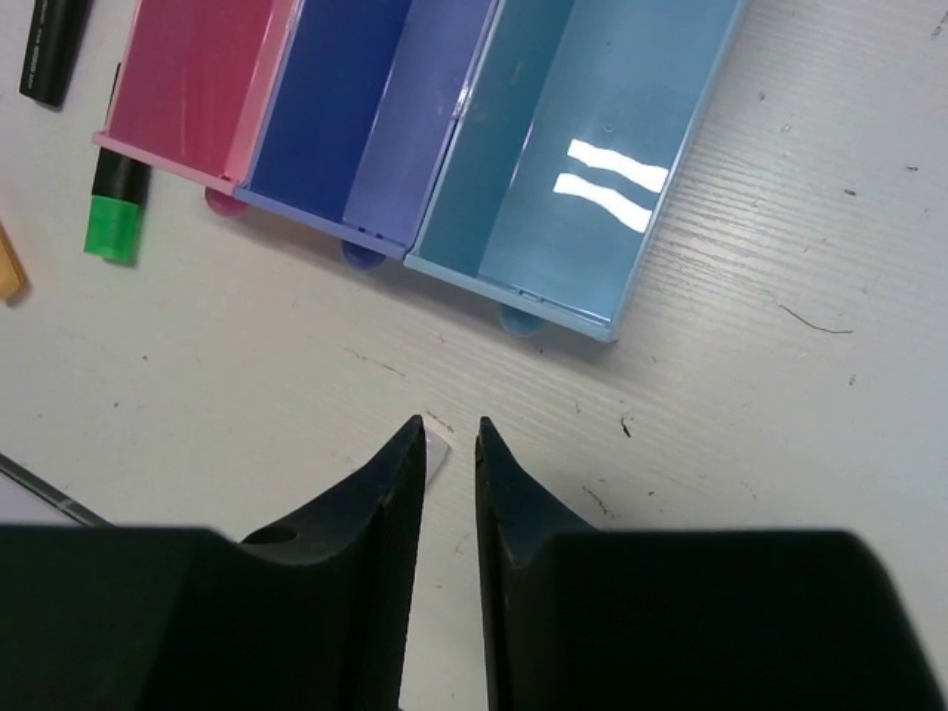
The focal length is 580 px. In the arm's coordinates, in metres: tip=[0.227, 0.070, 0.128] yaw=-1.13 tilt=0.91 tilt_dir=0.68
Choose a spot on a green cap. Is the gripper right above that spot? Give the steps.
Green cap: pixel (113, 230)
Where the gripper would land: (533, 398)
Offset right in the image ≈ -0.227 m
Offset up in the image ≈ 0.084 m
Image right, in the arm's axes = (cos(yaw), sin(yaw)) = (cos(-1.13), sin(-1.13)) = (0.427, -0.904)
Image up, in the arm's axes = (-sin(yaw), cos(yaw)) = (0.904, 0.427)
Move = offset right × image right + offset up × image up = -0.227 × (0.427, -0.904) + 0.084 × (0.904, 0.427) = (-0.021, 0.241) m
Goal = tip + move = (0.227, 0.070) + (-0.021, 0.241) = (0.206, 0.311) m
Length of the move = √((-0.021)² + 0.241²) = 0.242 m
Lined up (within 0.02 m)? 0.242 ≥ 0.02, so no
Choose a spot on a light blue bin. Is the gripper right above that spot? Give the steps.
Light blue bin: pixel (590, 89)
Where the gripper would land: (533, 398)
Offset right in the image ≈ 0.024 m
Offset up in the image ≈ 0.133 m
Image right, in the arm's axes = (cos(yaw), sin(yaw)) = (cos(-1.13), sin(-1.13)) = (0.427, -0.904)
Image up, in the arm's axes = (-sin(yaw), cos(yaw)) = (0.904, 0.427)
Move = offset right × image right + offset up × image up = 0.024 × (0.427, -0.904) + 0.133 × (0.904, 0.427) = (0.130, 0.035) m
Goal = tip + move = (0.227, 0.070) + (0.130, 0.035) = (0.357, 0.105) m
Length of the move = √(0.130² + 0.035²) = 0.135 m
Lined up (within 0.02 m)? 0.135 ≥ 0.02, so no
